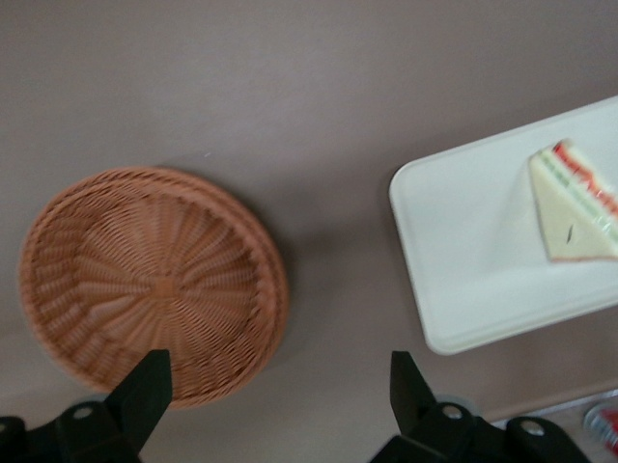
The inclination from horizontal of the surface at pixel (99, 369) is 60°.
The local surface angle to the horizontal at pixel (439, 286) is 1°.
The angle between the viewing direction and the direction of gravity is 15°.
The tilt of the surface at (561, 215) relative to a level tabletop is 77°.
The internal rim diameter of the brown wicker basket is 26.8 centimeters.
